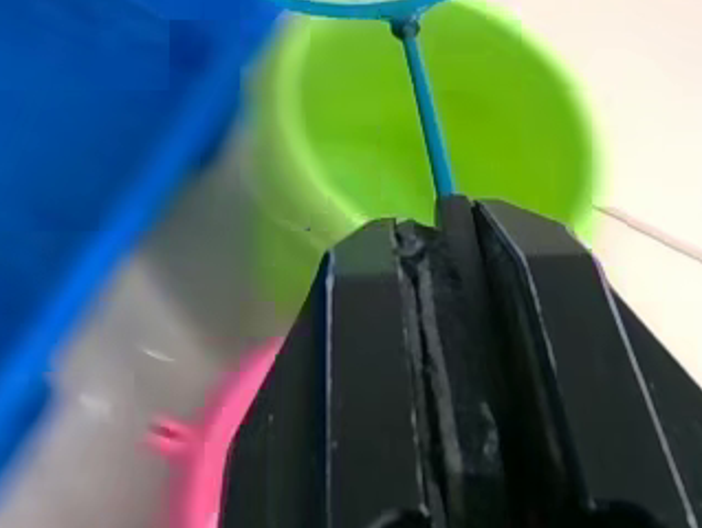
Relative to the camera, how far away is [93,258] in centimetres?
24.5

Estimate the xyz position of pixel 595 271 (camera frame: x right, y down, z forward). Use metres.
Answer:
(0.020, 0.001, 0.072)

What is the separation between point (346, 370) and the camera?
0.06 m

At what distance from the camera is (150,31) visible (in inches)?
13.10

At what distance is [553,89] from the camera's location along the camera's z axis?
0.933ft

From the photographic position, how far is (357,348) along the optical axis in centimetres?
6.5

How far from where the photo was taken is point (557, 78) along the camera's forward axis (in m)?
0.28

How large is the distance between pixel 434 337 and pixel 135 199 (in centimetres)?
20.2

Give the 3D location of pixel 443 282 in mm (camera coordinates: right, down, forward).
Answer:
(8, 2, 77)

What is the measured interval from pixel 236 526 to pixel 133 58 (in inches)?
11.54

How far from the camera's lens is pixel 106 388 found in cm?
28.8

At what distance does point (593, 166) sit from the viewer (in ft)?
0.88

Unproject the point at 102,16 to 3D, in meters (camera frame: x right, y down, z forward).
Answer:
(-0.096, -0.096, 0.330)

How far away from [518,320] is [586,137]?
21.9cm

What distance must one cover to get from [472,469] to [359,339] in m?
0.01

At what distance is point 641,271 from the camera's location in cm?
38.8
